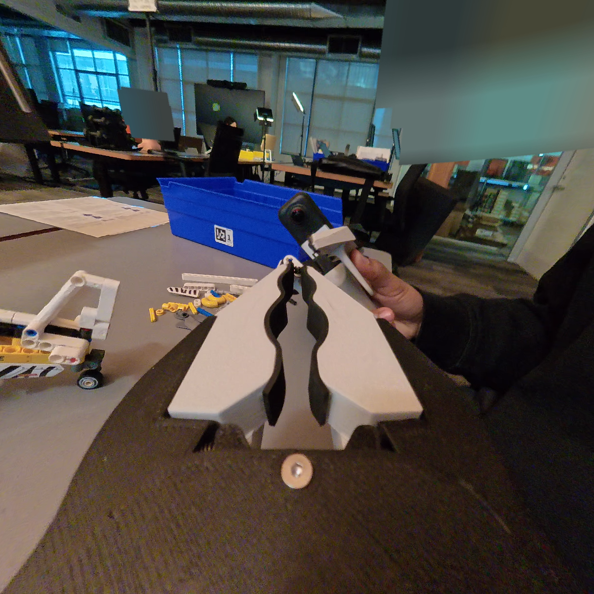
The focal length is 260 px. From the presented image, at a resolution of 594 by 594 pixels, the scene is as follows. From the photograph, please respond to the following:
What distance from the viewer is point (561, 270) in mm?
298

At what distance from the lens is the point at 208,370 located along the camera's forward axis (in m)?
0.076

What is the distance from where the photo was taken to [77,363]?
0.168 meters

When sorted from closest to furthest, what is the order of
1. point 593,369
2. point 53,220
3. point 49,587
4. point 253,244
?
1. point 49,587
2. point 593,369
3. point 253,244
4. point 53,220

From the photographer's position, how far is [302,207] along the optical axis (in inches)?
11.76

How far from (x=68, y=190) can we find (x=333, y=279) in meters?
4.854

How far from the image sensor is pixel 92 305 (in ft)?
0.952

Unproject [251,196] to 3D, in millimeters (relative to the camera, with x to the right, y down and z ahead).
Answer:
(-107, -239, 619)

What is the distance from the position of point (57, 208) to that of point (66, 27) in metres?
7.548

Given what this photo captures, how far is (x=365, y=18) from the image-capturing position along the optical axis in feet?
12.556

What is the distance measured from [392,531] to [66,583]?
0.161 ft

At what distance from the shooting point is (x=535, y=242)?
297.4 cm

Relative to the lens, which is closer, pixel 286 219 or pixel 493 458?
pixel 493 458

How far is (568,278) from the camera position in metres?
0.284

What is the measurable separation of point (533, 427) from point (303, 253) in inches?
12.35

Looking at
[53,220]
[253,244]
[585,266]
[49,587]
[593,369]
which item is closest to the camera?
[49,587]

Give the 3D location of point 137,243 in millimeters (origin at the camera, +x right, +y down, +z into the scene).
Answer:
(-279, -95, 462)

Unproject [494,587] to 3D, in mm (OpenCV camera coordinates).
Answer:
(28, 42, 38)

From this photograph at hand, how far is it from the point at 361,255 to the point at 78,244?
451 mm

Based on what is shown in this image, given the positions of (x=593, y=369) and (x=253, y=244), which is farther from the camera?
(x=253, y=244)

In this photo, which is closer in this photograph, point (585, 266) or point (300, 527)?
point (300, 527)

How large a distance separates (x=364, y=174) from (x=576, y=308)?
57.99 inches

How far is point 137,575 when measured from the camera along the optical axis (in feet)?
0.131
